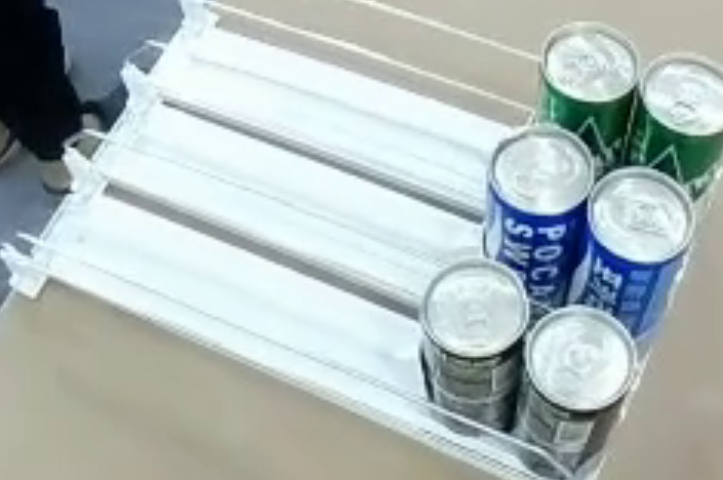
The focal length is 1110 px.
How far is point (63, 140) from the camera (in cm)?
168.0
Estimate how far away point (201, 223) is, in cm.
69.9
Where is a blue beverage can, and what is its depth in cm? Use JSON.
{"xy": [638, 210], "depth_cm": 49.0}
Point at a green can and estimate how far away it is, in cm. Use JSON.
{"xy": [684, 115], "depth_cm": 50.4}
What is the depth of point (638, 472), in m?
0.59
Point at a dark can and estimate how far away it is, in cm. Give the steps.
Position in the image: (583, 361)
Opposite edges: (524, 360), (620, 408)
Span in the image = √((620 − 524)² + (408 − 360)²) = 107 px
Real span ≈ 5.0 cm
Depth = focal length × real span / span in the image = 1110 × 5.0 / 107 = 51.9 cm
